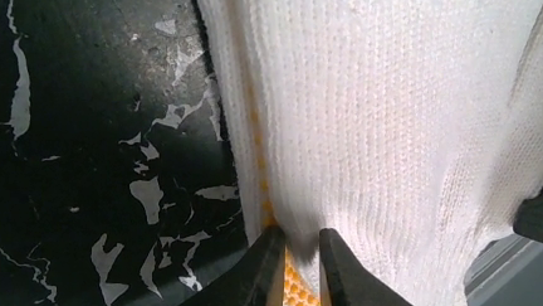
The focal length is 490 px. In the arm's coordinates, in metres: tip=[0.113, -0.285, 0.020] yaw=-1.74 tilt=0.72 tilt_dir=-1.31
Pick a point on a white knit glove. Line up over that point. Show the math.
White knit glove: pixel (404, 95)
Where the gripper would land: (300, 237)
Offset right in the image ≈ 0.031 m
Offset up in the image ≈ 0.041 m
Image right, in the arm's axes = (cos(yaw), sin(yaw)) = (cos(-1.74), sin(-1.74)) = (-0.168, -0.986)
Image up, in the arm's axes = (-sin(yaw), cos(yaw)) = (0.986, -0.168)
Move = offset right * image right + offset up * image up = 0.031 * (-0.168, -0.986) + 0.041 * (0.986, -0.168) = (0.035, -0.037) m
Goal = tip + move = (0.113, -0.285) + (0.035, -0.037) = (0.148, -0.322) m
Distance to move = sqrt(0.035^2 + (-0.037)^2) = 0.051 m
Lined up before moving (within 0.02 m)? 0.051 >= 0.02, so no
